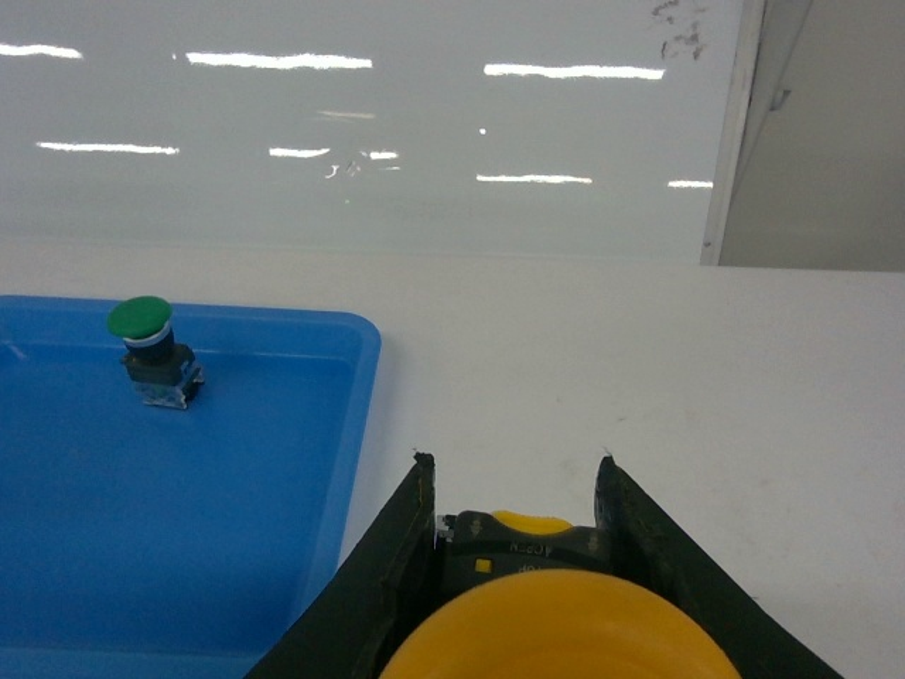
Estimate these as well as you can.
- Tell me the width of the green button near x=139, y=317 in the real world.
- 3.8 centimetres
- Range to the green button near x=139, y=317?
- 35.6 centimetres
